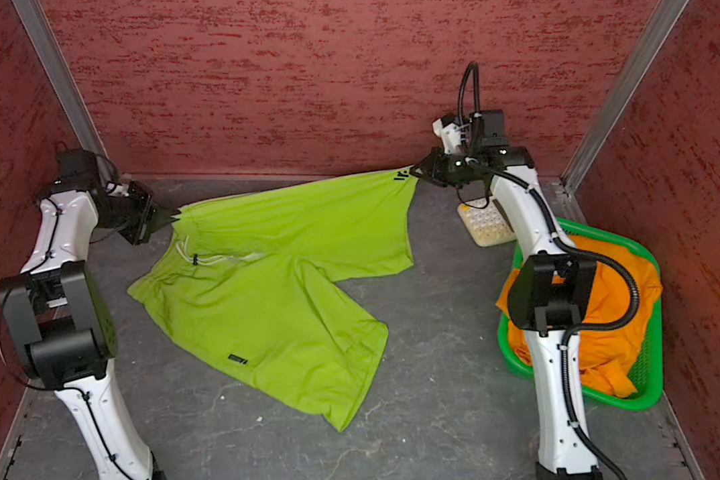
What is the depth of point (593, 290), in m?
0.688
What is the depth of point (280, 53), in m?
1.006
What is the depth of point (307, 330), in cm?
96.5
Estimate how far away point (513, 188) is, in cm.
77.8
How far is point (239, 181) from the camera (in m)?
1.240
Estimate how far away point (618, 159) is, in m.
1.114
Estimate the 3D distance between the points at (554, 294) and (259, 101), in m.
0.732
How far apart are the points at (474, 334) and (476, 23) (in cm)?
62.0
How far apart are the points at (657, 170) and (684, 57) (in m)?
0.217
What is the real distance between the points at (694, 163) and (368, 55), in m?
0.642
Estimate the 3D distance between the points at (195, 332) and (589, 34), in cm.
99.6
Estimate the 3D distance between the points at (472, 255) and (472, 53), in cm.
43.8
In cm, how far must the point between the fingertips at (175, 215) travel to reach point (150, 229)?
8.4
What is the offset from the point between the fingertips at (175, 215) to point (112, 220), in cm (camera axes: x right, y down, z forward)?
-6.8, 1.1, -13.1
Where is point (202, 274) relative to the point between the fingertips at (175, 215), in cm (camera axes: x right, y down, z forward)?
3.5, 12.4, 7.4
